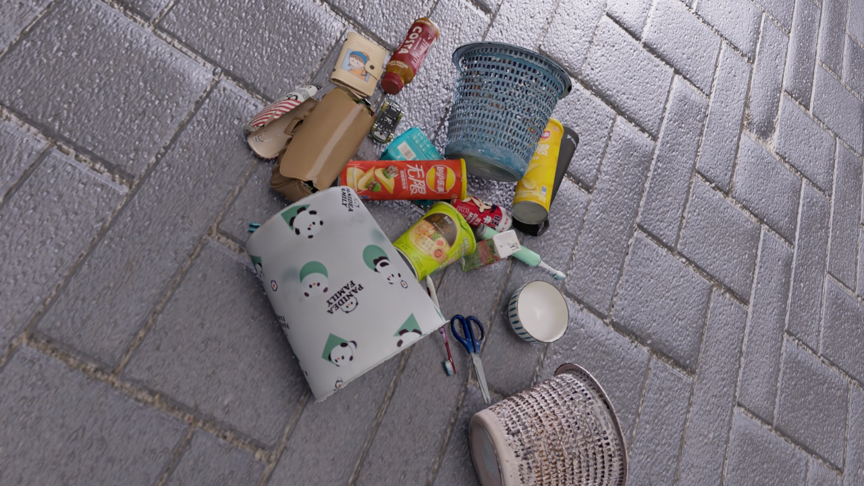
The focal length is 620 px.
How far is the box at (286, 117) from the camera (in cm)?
104.0
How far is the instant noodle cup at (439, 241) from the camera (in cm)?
107.0
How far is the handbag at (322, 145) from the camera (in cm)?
98.5
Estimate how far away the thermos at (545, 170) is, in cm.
126.4
